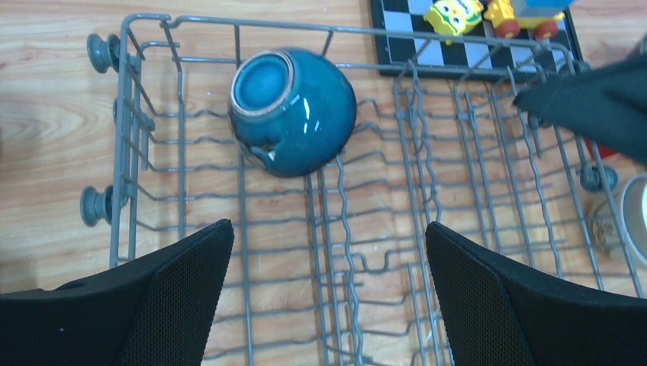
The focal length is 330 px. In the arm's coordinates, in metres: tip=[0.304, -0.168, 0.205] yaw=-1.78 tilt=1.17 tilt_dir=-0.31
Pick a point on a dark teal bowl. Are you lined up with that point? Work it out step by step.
Dark teal bowl: at (293, 102)
Where the gripper would land if lowered vertically: (283, 257)
Error right in the picture ≈ -0.010 m, after correcting for the viewing angle (in raw pixels, the point is right of the landing spot)
Error up in the picture ≈ 0.111 m
Picture right, in the arm's axes = (cos(yaw), sin(yaw)) = (cos(-1.78), sin(-1.78)) = (-0.208, -0.978)
Picture up, in the arm's axes = (-sin(yaw), cos(yaw)) = (0.978, -0.208)
Move = error right × picture right + error up × picture up = -0.010 × (-0.208, -0.978) + 0.111 × (0.978, -0.208) = (0.111, -0.013) m
Target = tip + move = (0.304, -0.168) + (0.111, -0.013) = (0.415, -0.181) m
Length of the move = √(0.111² + (-0.013)²) = 0.112 m
Lined up (within 0.02 m)? 0.112 ≥ 0.02, so no
